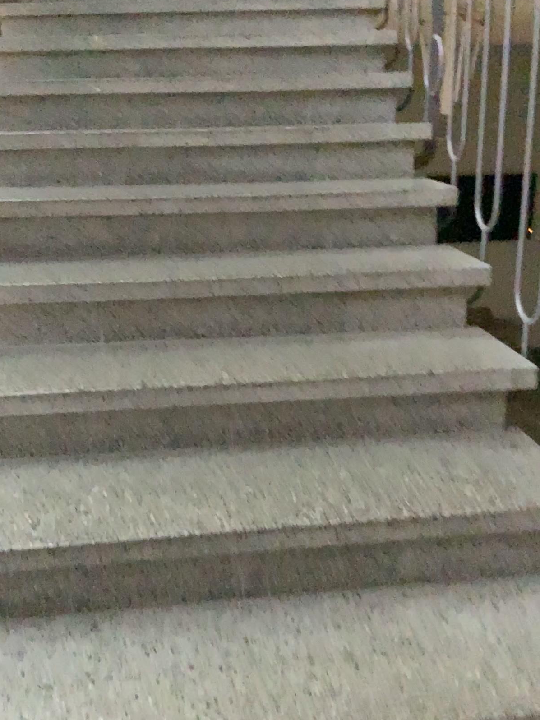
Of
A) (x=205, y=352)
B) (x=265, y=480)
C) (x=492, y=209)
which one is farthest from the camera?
(x=492, y=209)

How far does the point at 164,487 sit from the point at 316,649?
16.7 inches

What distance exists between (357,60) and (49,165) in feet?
4.08

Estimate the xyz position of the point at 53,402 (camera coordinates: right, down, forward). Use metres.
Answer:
(-0.44, 0.09, 1.45)

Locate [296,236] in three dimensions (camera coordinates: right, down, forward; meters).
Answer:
(0.07, -0.34, 1.99)

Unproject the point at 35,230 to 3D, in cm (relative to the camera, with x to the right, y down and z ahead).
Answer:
(-64, -36, 197)

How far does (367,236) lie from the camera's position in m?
2.01

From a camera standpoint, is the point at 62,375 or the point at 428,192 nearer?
the point at 62,375

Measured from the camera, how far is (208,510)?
1.30 metres

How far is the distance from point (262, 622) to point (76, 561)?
1.12ft

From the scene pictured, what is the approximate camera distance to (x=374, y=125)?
2274 millimetres

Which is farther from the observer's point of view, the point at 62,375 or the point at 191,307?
the point at 191,307

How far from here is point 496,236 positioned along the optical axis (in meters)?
1.85

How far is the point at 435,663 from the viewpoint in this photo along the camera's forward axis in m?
1.16

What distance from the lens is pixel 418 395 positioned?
1.54 metres

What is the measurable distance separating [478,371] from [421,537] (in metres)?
0.44

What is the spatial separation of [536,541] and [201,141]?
1500 millimetres

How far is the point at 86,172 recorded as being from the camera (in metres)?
2.20

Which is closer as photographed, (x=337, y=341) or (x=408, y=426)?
(x=408, y=426)

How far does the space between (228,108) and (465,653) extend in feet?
6.17

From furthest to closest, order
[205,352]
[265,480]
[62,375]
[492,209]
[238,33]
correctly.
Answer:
1. [238,33]
2. [492,209]
3. [205,352]
4. [62,375]
5. [265,480]

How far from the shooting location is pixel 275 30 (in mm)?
2891

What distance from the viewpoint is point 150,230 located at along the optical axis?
197 centimetres
